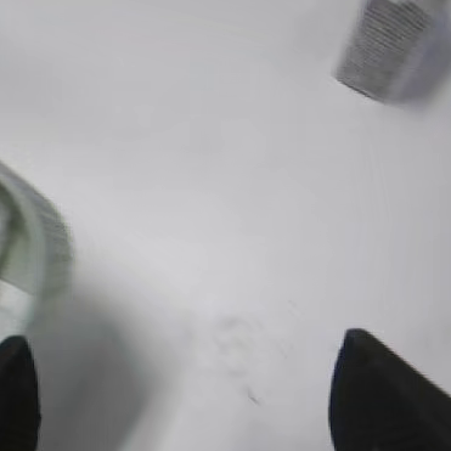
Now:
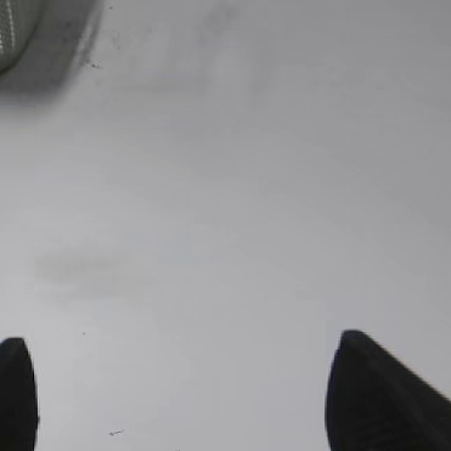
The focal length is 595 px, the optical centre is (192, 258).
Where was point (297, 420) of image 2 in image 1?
out of view
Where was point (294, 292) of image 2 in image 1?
out of view
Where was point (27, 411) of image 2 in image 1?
on the gripper
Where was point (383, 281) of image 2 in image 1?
out of view
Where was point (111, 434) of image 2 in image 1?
out of view
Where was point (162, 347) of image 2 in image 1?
out of view
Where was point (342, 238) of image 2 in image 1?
out of view
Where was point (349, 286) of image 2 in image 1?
out of view
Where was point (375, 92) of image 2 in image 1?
out of view
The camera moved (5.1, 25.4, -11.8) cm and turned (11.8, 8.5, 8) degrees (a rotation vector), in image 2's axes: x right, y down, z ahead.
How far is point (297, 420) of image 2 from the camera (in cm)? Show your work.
Match in image 1: out of view, so can't triangulate
Depth by eye ≈ 29.2 cm
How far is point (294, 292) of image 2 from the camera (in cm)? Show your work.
Match in image 1: out of view, so can't triangulate
Depth by eye ≈ 32.5 cm
